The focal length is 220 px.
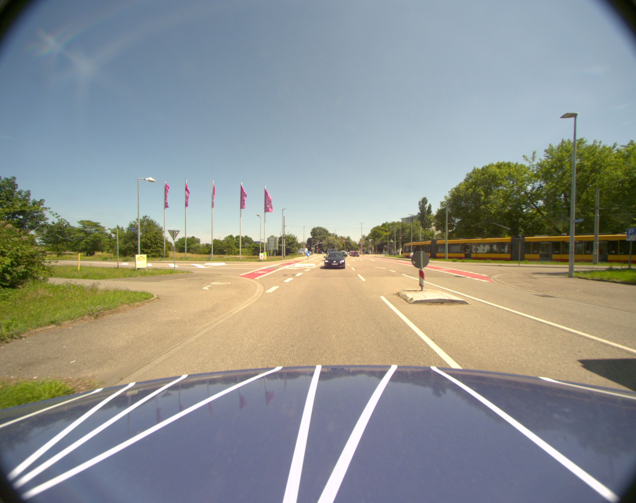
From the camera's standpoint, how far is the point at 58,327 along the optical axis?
439 cm

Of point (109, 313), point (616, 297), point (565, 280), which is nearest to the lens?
point (109, 313)

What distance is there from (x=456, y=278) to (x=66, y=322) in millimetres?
16239

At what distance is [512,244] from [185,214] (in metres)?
45.2

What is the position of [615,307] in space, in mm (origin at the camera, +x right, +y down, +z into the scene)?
(8935, 1598, 6746)

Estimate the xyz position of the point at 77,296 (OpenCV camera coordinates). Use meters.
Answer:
(-6.87, 1.21, 6.36)

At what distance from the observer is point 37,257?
807cm

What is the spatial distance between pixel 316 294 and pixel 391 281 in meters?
5.11

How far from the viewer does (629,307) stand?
6599 mm

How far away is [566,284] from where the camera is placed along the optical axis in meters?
10.5

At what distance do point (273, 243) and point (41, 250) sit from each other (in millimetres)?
61241

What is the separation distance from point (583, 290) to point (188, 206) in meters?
38.3

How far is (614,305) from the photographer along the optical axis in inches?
267

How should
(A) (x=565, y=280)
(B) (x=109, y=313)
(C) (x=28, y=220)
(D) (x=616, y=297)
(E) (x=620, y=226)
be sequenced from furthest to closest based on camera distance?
(E) (x=620, y=226)
(C) (x=28, y=220)
(A) (x=565, y=280)
(D) (x=616, y=297)
(B) (x=109, y=313)

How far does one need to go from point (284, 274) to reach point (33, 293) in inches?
437

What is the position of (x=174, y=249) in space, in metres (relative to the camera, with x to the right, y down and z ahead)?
(-10.32, -0.33, 15.89)

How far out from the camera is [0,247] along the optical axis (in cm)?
715

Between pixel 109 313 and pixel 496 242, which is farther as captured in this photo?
pixel 496 242

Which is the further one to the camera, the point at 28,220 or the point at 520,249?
the point at 520,249

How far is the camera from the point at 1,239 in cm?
739

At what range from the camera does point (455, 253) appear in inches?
1388

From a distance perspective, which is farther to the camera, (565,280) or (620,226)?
(620,226)

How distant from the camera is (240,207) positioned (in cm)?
3431
